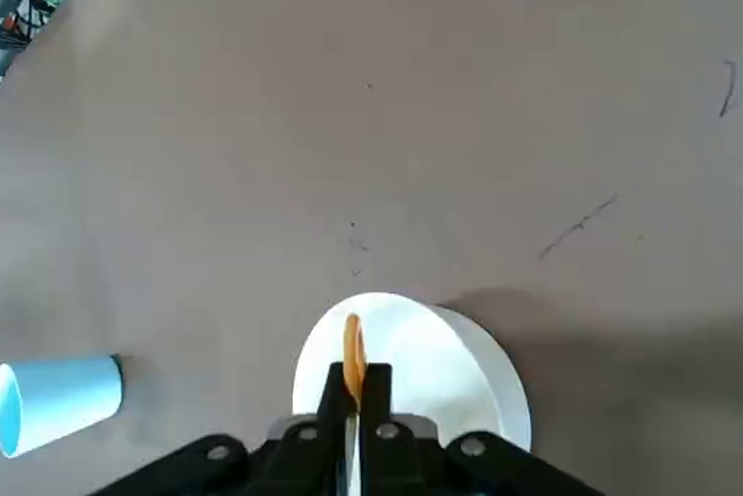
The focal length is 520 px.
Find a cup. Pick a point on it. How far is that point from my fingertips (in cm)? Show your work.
Where the fingertips would meet: pixel (364, 385), depth ≈ 15.6 cm
Cup: pixel (43, 399), depth ≈ 41.9 cm
Ahead = object depth − fingertip depth = 41.9 − 15.6 = 26.3 cm
Right of the fingertips ≈ -27.8 cm
Down from the fingertips ≈ 10.5 cm
Total distance = √(ahead² + right² + down²) = √(26.3² + (-27.8)² + 10.5²) = 39.7 cm
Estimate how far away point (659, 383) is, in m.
0.197
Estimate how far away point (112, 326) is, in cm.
49.7
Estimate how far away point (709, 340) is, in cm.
18.7
